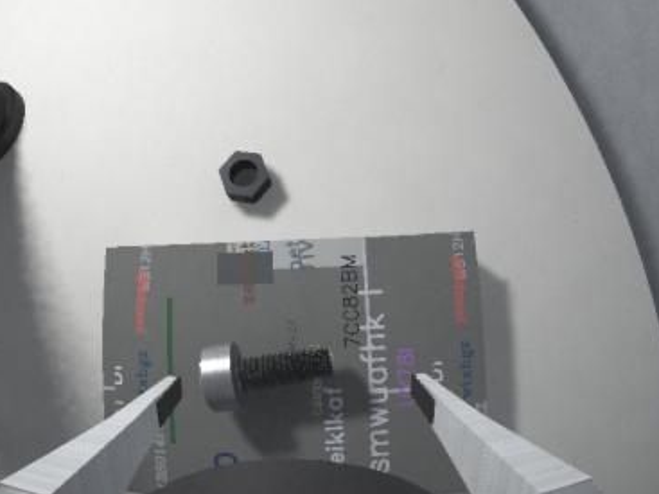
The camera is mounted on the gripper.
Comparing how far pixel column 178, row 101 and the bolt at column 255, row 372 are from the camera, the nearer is the bolt at column 255, row 372.
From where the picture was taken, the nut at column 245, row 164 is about 29 cm away.
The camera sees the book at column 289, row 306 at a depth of 25 cm.
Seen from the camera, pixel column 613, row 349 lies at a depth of 27 cm.
